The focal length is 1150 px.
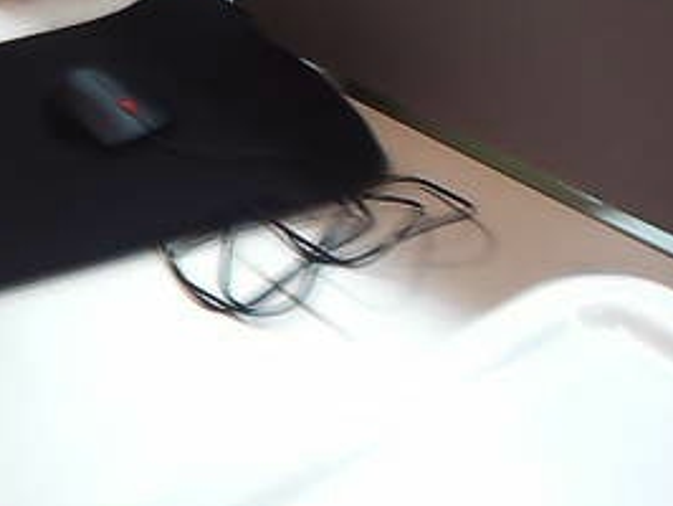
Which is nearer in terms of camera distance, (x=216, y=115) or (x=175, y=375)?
(x=175, y=375)

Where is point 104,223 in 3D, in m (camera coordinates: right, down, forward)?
(-0.141, -0.018, 0.701)

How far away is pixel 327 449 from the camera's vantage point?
0.529 metres

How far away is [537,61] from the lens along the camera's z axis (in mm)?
638

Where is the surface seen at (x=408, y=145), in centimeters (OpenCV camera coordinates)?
(4.8, -7.2, 76.9)

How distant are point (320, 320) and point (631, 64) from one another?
209 millimetres

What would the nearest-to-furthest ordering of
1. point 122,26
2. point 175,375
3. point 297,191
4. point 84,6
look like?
1. point 175,375
2. point 297,191
3. point 122,26
4. point 84,6

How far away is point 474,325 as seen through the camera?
0.591 meters

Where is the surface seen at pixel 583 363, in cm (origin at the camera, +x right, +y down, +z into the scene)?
(11.9, 5.3, 55.1)

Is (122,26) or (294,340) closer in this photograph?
(294,340)

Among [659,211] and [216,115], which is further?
[216,115]

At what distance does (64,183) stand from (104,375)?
7.27 inches

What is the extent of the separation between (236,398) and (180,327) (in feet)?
0.242

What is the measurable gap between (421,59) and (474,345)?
236 mm

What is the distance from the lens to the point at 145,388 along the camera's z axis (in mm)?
590

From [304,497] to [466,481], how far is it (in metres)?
0.071

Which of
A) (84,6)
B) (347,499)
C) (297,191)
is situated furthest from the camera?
(84,6)

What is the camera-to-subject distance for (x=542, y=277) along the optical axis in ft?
2.050

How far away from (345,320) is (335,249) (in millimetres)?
71

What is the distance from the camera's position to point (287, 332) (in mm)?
614

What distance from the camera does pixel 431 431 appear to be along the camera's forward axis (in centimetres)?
52.7

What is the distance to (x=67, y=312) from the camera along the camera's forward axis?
658 millimetres

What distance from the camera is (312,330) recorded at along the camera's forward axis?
611 millimetres
